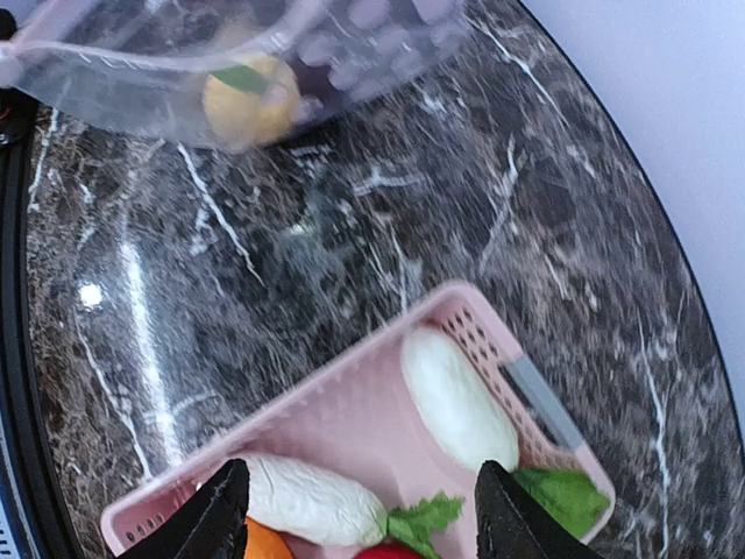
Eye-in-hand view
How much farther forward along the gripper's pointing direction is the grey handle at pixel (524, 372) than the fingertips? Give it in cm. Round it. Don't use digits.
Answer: Thirteen centimetres
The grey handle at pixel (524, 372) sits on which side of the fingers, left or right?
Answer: Right
